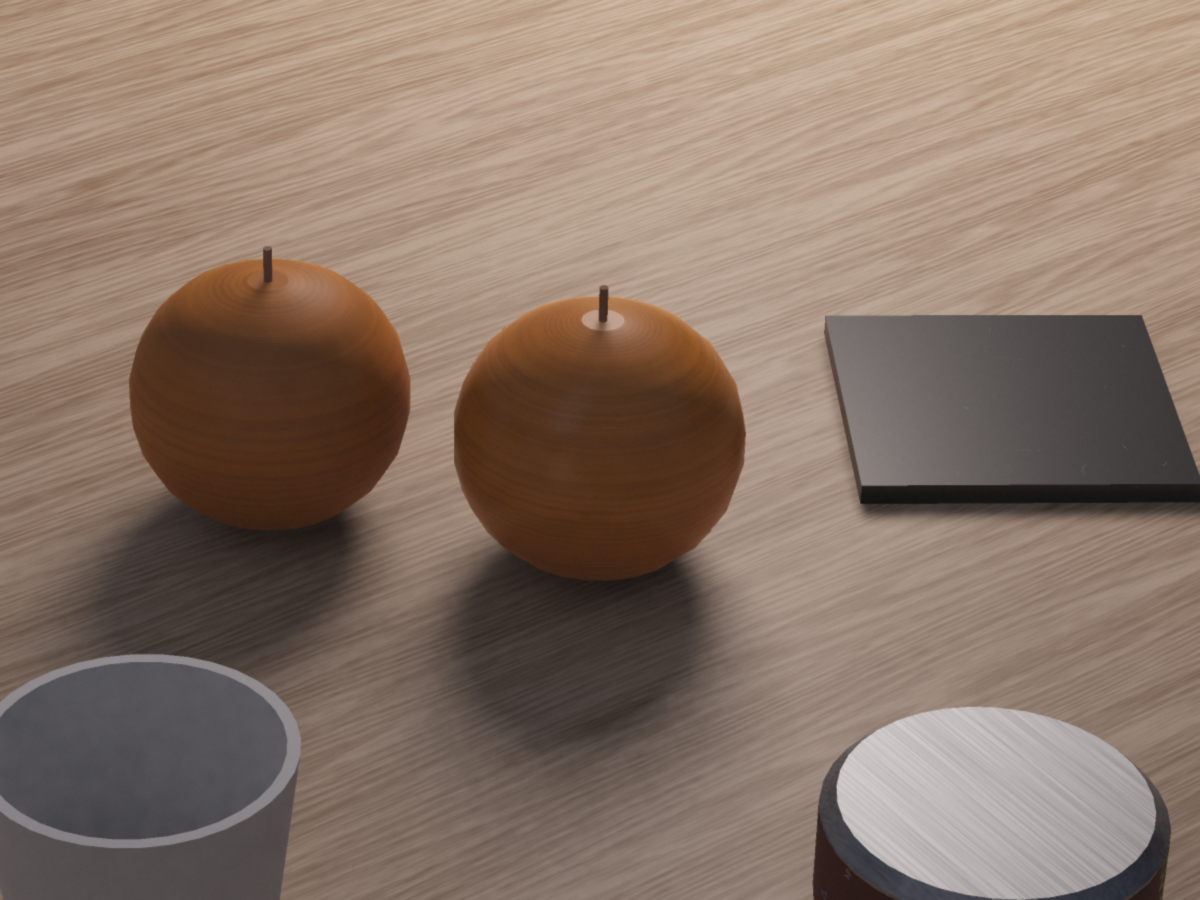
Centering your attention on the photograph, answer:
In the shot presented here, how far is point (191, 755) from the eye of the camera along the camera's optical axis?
858 millimetres

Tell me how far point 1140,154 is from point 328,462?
1.237 ft

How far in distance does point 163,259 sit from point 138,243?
0.014m

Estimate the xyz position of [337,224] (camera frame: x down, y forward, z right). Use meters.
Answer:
(-0.074, 1.212, -0.086)

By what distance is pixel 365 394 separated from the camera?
3.347 feet

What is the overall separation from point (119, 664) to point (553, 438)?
181 mm

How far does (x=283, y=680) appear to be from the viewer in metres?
0.992

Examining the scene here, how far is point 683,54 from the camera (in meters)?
1.329

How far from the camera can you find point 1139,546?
3.478 feet

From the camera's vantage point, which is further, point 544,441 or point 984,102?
point 984,102

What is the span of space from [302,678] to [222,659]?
0.023 m

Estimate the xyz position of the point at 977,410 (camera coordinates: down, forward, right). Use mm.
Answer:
(-12, 1110, 113)

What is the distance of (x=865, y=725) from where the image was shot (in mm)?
982

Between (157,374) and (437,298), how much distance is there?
0.168 m

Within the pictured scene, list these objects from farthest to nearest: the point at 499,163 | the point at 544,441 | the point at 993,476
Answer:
the point at 499,163 > the point at 993,476 > the point at 544,441

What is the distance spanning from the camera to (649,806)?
0.949m

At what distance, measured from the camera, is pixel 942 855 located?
0.878 m

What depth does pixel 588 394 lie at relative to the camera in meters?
0.992

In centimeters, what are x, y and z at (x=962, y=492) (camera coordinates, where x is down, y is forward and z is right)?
(1.2, 107.5, 10.5)

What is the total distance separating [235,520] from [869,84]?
0.373 meters

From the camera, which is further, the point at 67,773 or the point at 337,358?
the point at 337,358

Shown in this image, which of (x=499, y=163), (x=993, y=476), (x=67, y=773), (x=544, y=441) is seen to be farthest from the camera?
(x=499, y=163)
